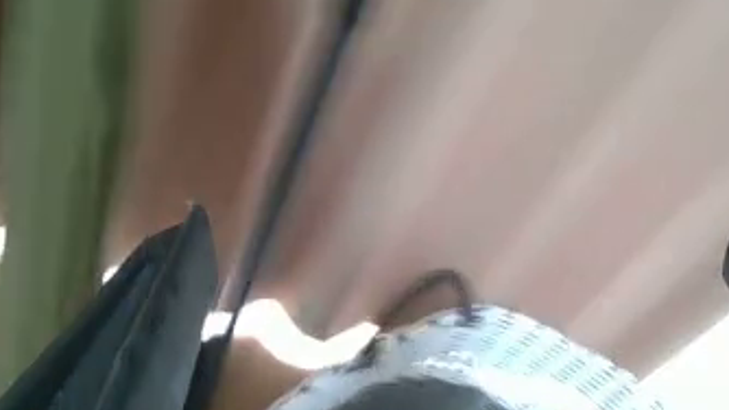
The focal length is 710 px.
The scene depth at the point at (424, 138) is 88 cm.
The distance of the point at (457, 286) from the point at (269, 97) is about 46 cm.
distance from the point at (531, 25) to the point at (424, 138) is roughly 19 cm
Comparing the point at (531, 25) with the point at (566, 214), the nearer to the camera is the point at (531, 25).
The estimated distance from the point at (568, 86) to the point at (623, 142) is 13 cm.
The range from the camera to the point at (623, 142) is 89 cm.
Along the camera's viewing axis, the point at (457, 286) is 111 cm out.
